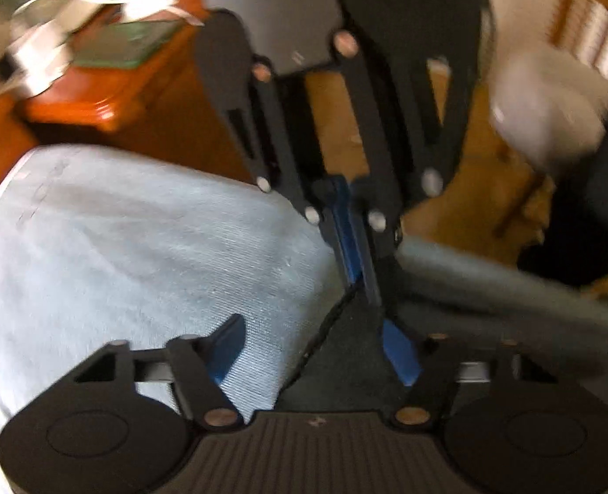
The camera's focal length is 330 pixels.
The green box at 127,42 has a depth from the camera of 27.9 cm.
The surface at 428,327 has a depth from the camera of 16.4 cm.
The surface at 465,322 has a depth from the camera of 16.1 cm.
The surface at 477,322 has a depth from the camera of 16.0 cm.
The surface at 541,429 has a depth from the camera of 4.5 cm.
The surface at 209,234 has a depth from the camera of 20.1 cm.
